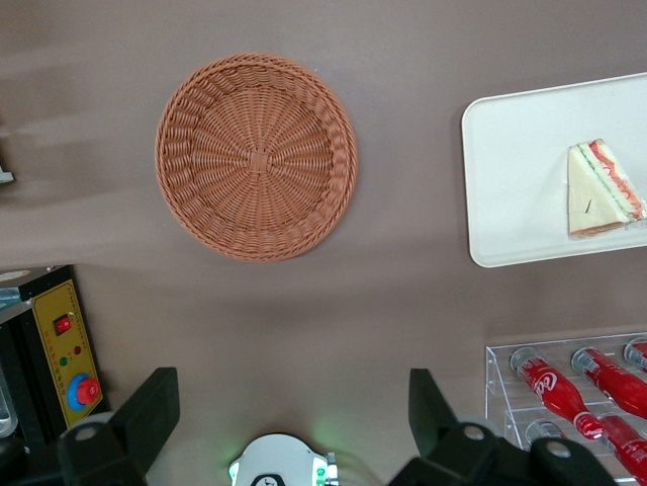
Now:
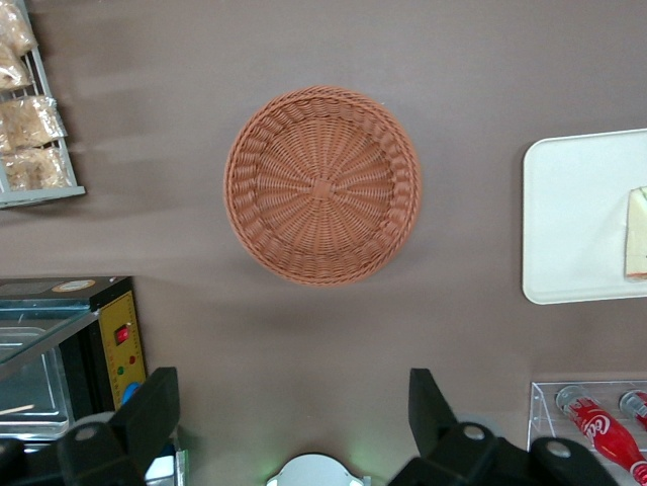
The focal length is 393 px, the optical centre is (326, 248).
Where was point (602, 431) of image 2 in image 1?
[549, 388]
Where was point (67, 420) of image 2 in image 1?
[9, 417]
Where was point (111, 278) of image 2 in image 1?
[48, 267]
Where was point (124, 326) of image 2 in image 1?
[65, 316]
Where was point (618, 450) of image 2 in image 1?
[563, 403]
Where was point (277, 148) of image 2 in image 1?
[210, 121]
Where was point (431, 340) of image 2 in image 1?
[383, 311]
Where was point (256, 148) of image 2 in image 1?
[187, 122]
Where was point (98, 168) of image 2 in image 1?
[25, 153]
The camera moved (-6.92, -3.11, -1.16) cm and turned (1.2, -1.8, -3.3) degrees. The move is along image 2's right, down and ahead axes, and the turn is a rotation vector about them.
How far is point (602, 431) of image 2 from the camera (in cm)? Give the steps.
In image 1: (549, 388)
Lens distortion: small
Without the rotation = (549, 388) rotated by (-1.2, 1.8, 3.3) degrees = (559, 413)
Disparity in x = 559 - 602 = -43 px
Pixels from centre = 559 - 326 = 233 px
Depth = (focal length * move right - pixels from centre * move ahead) / disparity = (393 * (-6.92) - 233 * (-1.16)) / (-43) = (-2719.56 - (-270.28)) / (-43) = -2449.28 / (-43) = 57.0 cm
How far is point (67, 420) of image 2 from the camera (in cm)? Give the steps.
In image 1: (9, 417)
Lens distortion: small
Without the rotation = (9, 417) rotated by (-1.2, 1.8, 3.3) degrees = (17, 405)
Disparity in x = 17 - 67 = -50 px
Pixels from centre = 17 - 326 = -309 px
Depth = (focal length * move right - pixels from centre * move ahead) / disparity = (393 * (-6.92) - (-309) * (-1.16)) / (-50) = (-2719.56 - 358.44) / (-50) = -3078 / (-50) = 61.6 cm
